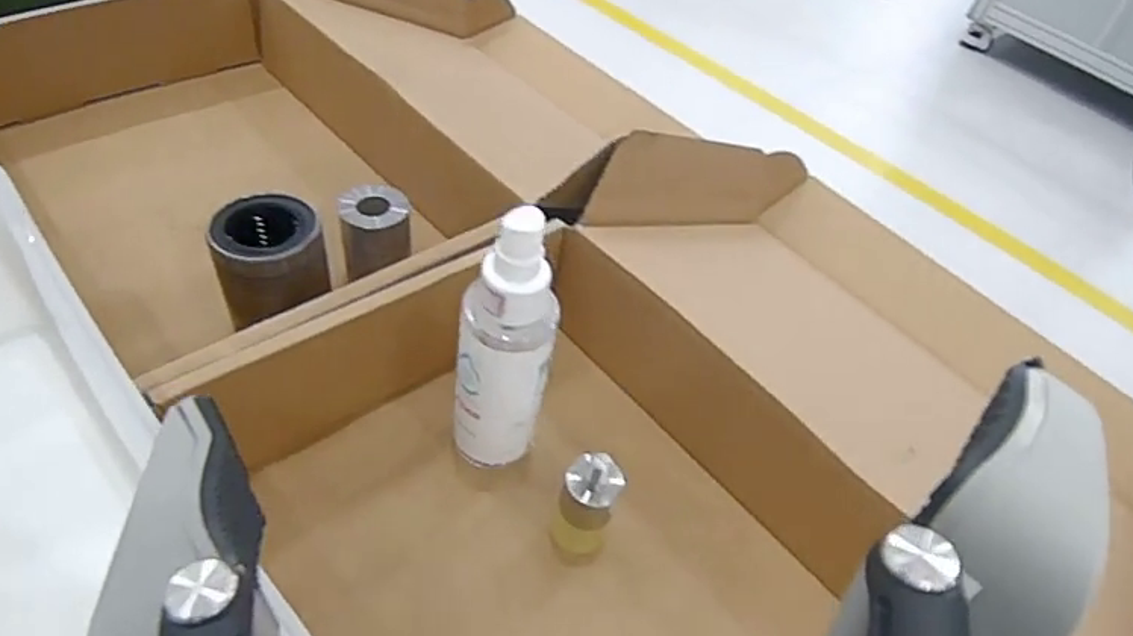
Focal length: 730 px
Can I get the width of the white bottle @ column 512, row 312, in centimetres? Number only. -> 3.9
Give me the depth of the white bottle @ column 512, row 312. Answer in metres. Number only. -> 0.281
